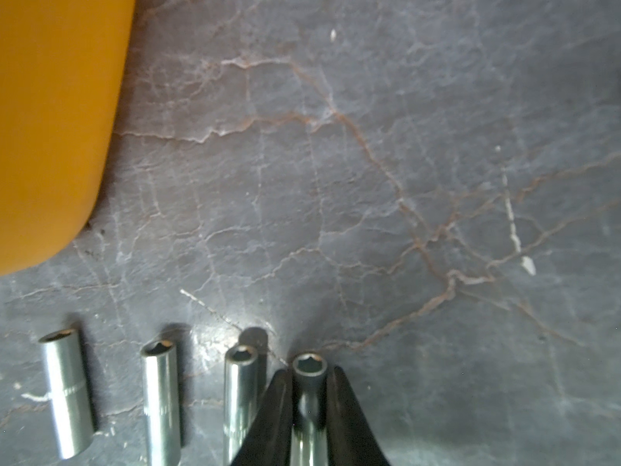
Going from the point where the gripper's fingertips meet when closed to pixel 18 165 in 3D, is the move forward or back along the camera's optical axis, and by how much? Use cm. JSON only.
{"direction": "back", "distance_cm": 2.9}

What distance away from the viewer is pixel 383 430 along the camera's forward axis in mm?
97

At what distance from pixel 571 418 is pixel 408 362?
5.5 cm

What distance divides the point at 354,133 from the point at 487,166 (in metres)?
0.043

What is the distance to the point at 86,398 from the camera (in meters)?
0.109

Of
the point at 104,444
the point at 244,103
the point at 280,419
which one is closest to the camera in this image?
the point at 280,419

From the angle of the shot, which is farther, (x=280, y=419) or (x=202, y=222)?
(x=202, y=222)

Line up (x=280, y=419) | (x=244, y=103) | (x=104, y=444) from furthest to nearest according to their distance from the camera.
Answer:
(x=104, y=444), (x=244, y=103), (x=280, y=419)

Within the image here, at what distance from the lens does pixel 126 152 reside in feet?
0.318

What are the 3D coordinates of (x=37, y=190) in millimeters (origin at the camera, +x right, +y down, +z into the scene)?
(-77, -11, 73)

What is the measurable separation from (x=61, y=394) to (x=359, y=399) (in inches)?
4.60

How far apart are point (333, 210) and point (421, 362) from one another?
0.193ft

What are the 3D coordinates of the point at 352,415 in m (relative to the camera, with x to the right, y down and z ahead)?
(0.011, 0.045, 0.069)

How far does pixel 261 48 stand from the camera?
0.284 feet

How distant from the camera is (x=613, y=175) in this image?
7.8 cm

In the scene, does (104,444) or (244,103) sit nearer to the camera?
(244,103)

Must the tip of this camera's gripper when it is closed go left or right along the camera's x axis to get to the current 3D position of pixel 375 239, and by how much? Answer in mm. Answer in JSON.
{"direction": "right", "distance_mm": 22}

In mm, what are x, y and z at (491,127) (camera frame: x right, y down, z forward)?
(56, -30, 81)

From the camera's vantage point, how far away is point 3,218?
67 millimetres

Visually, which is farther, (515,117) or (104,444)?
(104,444)

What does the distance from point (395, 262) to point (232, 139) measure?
6.9 centimetres

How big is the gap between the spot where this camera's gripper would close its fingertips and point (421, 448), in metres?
0.047

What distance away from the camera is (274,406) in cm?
7.3

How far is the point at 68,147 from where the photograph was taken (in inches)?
3.05

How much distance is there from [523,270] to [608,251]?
0.024 m

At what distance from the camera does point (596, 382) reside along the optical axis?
0.281 feet

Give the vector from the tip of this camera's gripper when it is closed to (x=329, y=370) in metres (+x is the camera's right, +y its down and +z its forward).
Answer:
(0.007, -0.003, 0.002)
